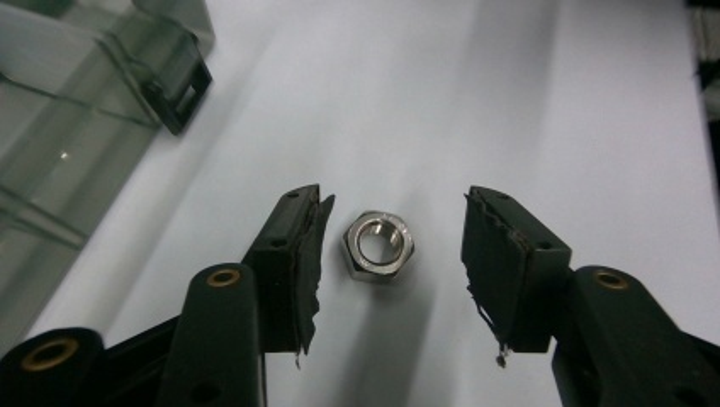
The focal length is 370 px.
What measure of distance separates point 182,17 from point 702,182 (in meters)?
0.21

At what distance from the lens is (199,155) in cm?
13.3

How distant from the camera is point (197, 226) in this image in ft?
0.40

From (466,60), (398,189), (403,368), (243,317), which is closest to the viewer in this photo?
(243,317)

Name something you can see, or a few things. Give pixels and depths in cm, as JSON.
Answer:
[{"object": "steel hex nut", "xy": [379, 245], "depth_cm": 12.5}]

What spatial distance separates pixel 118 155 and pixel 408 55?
120 mm

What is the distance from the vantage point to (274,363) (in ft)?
0.36

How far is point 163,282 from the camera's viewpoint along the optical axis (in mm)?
115

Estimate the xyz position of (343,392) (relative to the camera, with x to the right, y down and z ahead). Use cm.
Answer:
(-0.5, 5.5, 10.7)

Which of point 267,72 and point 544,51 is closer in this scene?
point 267,72

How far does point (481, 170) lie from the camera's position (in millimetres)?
142

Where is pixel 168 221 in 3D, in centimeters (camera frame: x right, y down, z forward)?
(-6.4, 0.6, 12.3)

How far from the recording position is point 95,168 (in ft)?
0.36

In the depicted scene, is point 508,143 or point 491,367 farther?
point 508,143

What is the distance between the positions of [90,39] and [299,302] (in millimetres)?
94

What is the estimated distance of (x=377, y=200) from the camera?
0.436ft

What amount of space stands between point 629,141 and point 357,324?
138mm

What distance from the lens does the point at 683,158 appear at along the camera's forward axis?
156 millimetres
